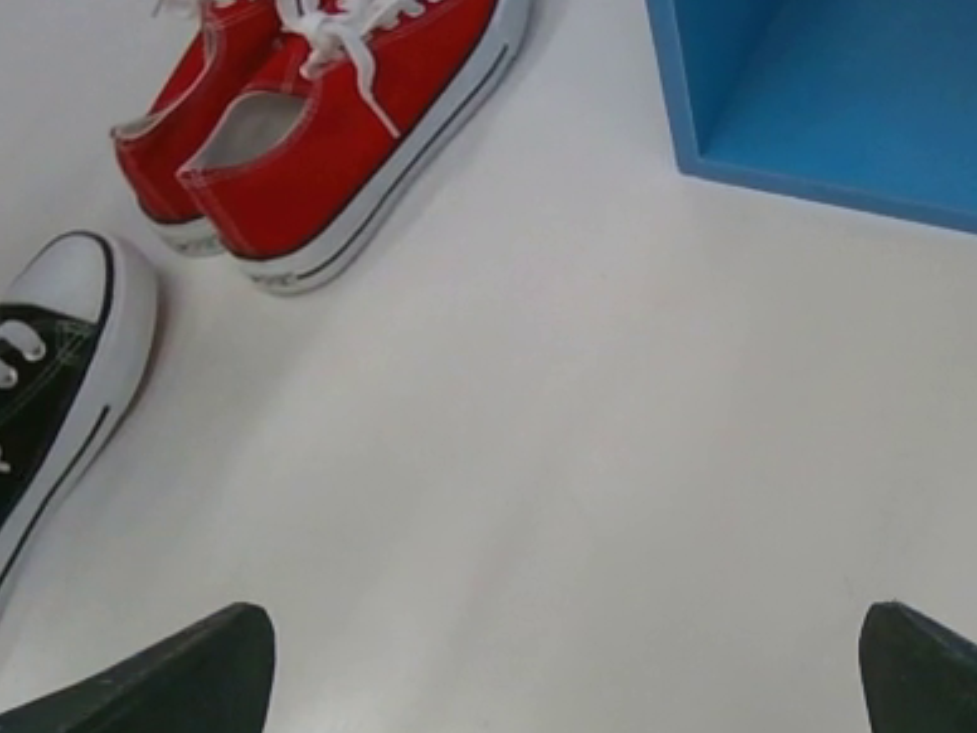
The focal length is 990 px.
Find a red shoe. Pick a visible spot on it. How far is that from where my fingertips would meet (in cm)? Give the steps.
Where the fingertips would meet: at (564, 618), depth ≈ 14.9 cm
Red shoe: at (373, 79), depth ≈ 45.8 cm
Ahead = object depth − fingertip depth = 45.8 − 14.9 = 30.9 cm
Right of the fingertips ≈ -9.7 cm
Down from the fingertips ≈ -20.9 cm
Straight-line distance = √(ahead² + right² + down²) = √(30.9² + (-9.7)² + (-20.9)²) = 38.5 cm
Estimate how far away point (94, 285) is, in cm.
45.0
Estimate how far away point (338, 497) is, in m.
0.416
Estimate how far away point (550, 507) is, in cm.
39.2
